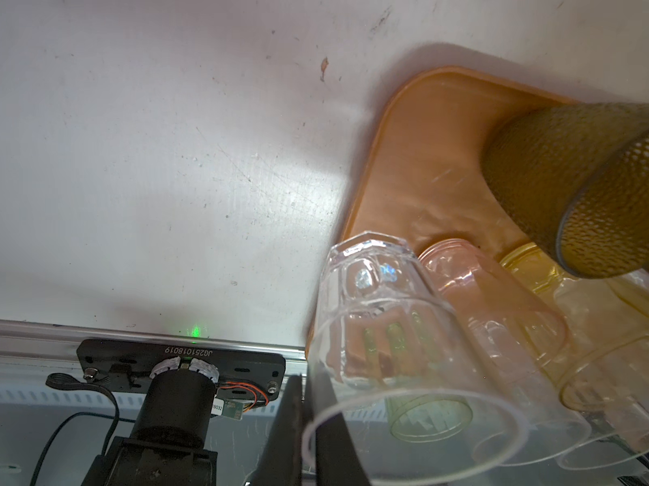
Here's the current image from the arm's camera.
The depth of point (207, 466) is 22.1cm.
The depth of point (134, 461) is 18.7cm.
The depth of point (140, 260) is 20.7cm.
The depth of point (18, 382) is 26.3cm.
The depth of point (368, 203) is 19.8cm.
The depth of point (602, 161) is 11.1cm.
